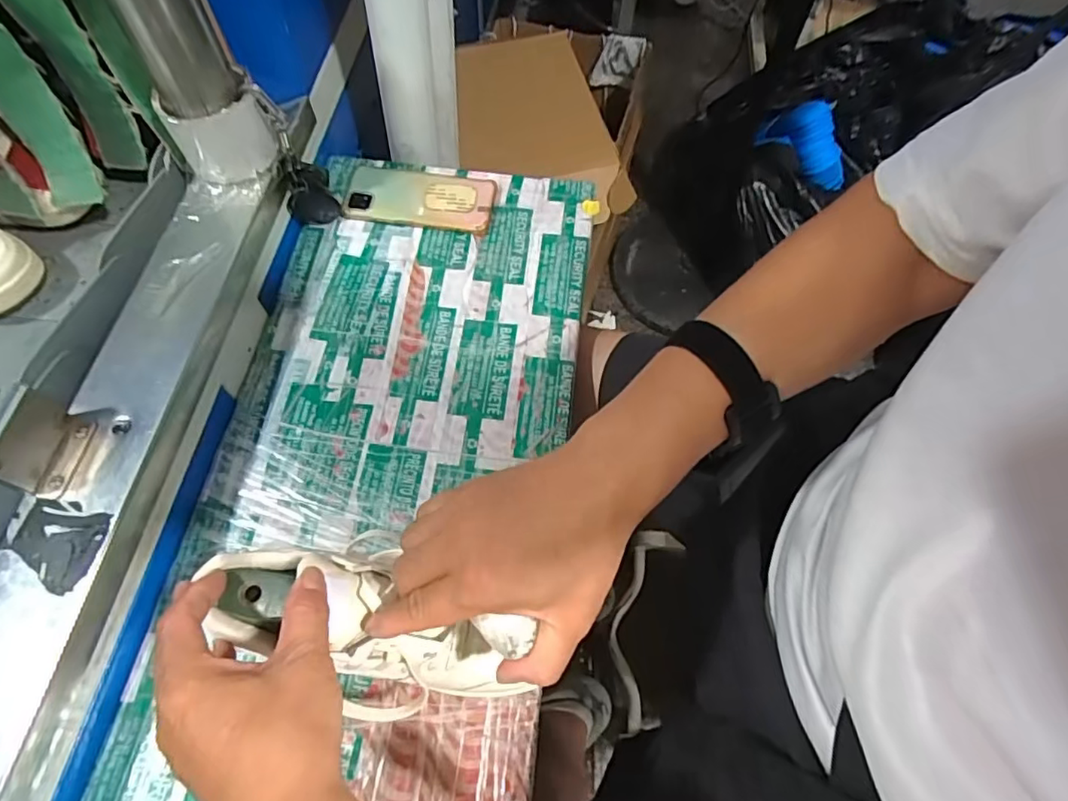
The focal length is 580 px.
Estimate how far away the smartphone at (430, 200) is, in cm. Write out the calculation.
Edge pixels: (347, 191), (492, 208)
Real size across the view ≈ 16.7 cm
Size in pixels = sqrt((492 - 347)^2 + (208 - 191)^2) = 146 px
Depth = focal length * real size / size in pixels = 580 * 16.7 / 146 = 66.3 cm
